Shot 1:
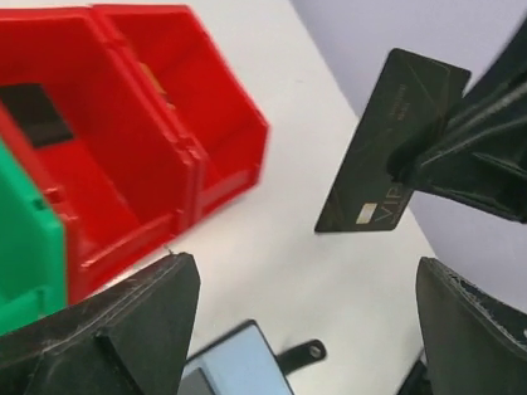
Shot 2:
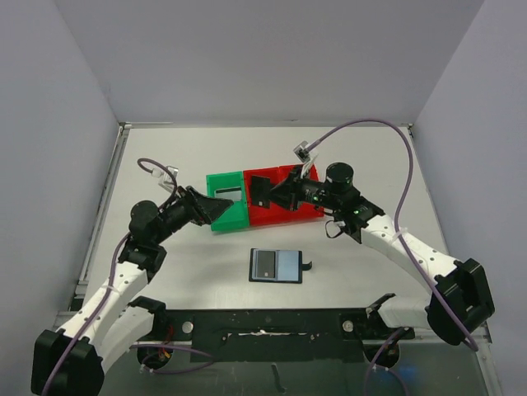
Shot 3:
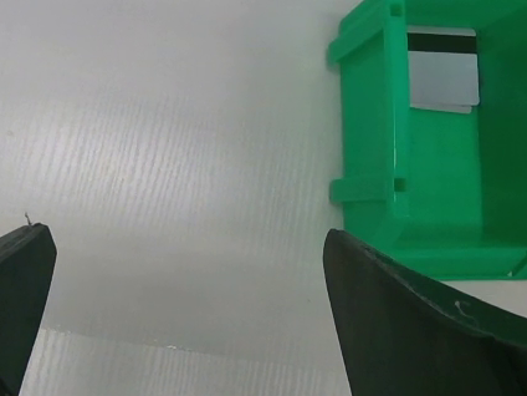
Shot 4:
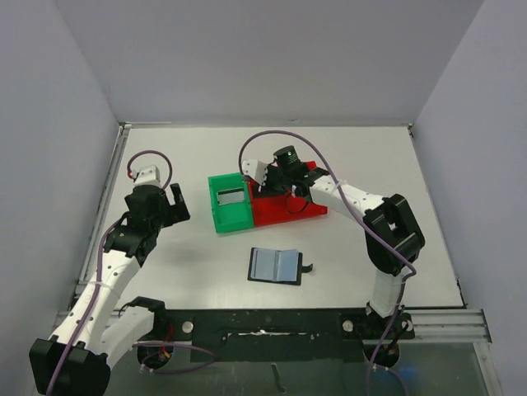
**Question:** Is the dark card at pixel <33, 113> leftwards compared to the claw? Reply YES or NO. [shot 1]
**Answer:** YES

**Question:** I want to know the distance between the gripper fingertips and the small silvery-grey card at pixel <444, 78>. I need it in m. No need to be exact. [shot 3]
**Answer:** Approx. 0.26 m

